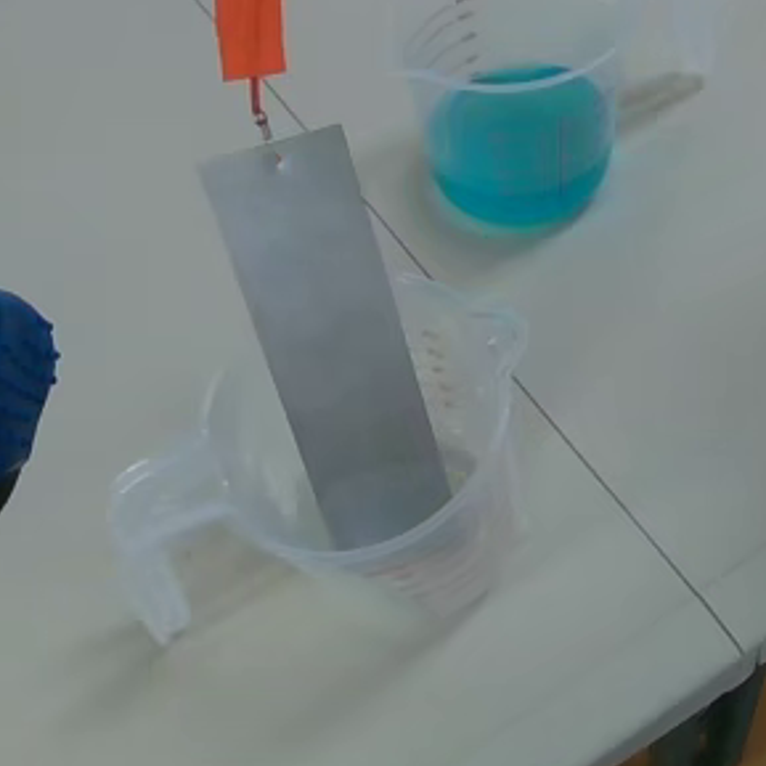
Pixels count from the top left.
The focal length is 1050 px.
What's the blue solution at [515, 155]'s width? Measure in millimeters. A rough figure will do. It's about 73 mm across.
